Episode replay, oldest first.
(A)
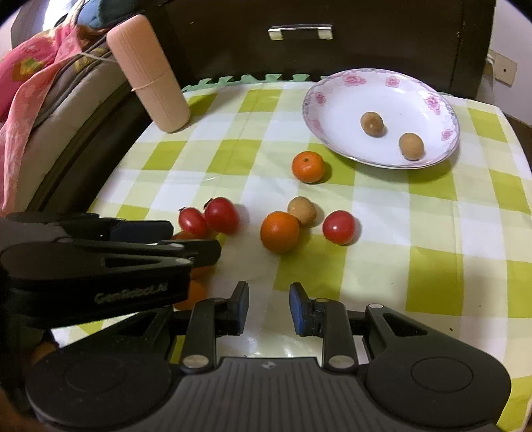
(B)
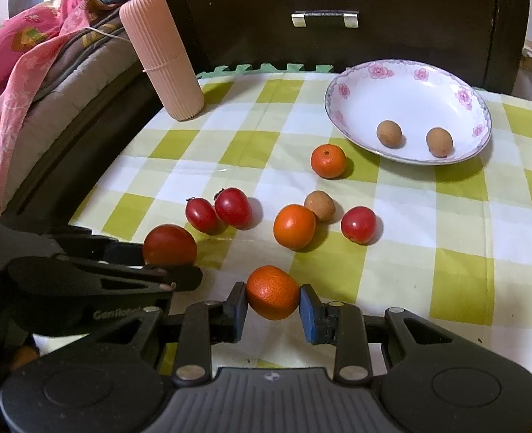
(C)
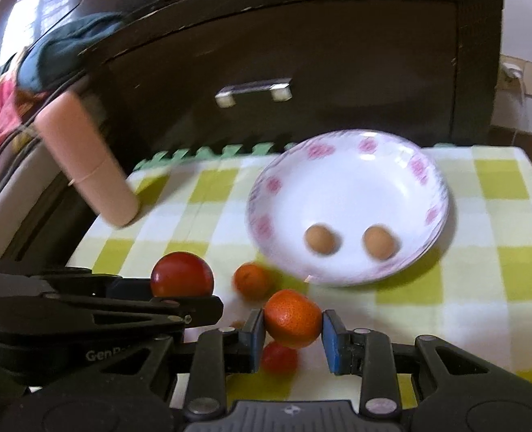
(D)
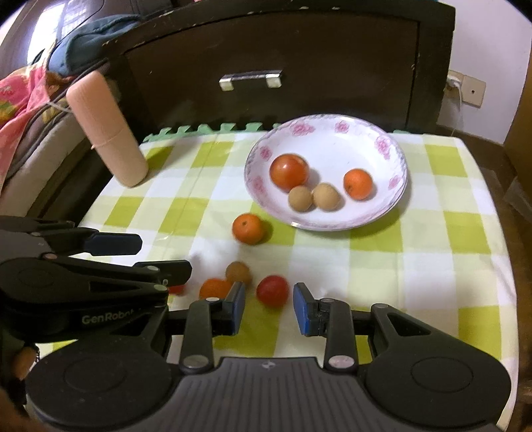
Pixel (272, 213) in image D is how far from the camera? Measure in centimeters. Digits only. 23.8
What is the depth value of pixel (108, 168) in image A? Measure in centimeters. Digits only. 34.1
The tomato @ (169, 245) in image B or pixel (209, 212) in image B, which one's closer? tomato @ (169, 245) in image B
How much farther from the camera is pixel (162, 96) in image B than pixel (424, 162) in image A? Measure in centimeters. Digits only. 14.0
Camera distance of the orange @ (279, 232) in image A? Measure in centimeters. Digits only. 20.2
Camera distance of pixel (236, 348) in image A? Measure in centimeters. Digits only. 18.8
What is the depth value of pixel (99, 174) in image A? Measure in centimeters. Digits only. 33.0
